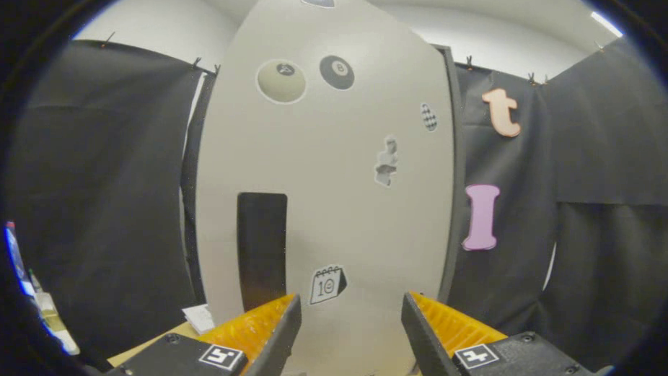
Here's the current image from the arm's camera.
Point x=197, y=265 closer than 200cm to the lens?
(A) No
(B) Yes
(B)
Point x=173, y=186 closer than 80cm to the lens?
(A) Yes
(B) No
(B)
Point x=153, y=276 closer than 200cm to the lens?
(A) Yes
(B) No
(A)
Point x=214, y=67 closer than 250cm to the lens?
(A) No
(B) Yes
(B)
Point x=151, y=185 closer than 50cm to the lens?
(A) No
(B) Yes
(A)
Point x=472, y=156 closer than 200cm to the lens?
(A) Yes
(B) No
(A)
